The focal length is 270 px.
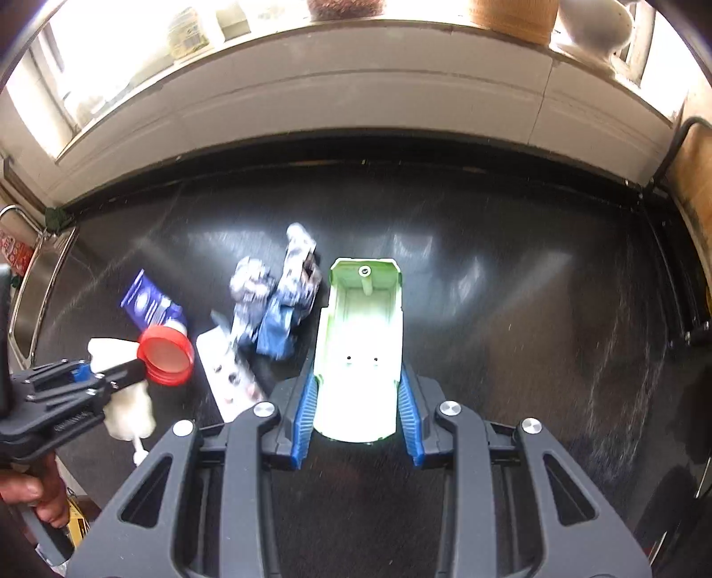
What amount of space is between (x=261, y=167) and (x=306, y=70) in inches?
5.78

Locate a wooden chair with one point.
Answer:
[694,169]

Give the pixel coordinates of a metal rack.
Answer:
(27, 289)

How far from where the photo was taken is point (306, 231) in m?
0.27

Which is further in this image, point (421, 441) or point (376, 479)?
point (376, 479)

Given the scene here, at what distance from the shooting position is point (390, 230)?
0.843 ft

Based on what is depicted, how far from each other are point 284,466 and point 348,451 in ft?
0.46

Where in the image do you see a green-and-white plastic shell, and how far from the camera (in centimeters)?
(361, 320), 13.2 centimeters

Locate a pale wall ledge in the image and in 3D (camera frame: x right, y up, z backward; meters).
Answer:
(356, 98), at (-0.002, 0.224, -0.257)

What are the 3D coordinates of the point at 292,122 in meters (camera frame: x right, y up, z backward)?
(-0.084, 0.216, -0.290)

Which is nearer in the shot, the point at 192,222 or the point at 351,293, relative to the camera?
the point at 351,293

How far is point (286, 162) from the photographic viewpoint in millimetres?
321

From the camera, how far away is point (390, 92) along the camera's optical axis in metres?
0.25

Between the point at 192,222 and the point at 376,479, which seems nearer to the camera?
the point at 376,479

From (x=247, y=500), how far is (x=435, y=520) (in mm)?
190

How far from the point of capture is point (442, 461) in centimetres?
6.7

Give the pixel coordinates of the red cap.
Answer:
(167,356)

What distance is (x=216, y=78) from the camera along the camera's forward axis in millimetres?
217

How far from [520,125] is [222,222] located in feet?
1.25

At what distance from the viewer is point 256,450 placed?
60 mm

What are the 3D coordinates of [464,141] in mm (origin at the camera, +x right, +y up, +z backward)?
(127, 182, -272)

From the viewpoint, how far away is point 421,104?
10.01 inches
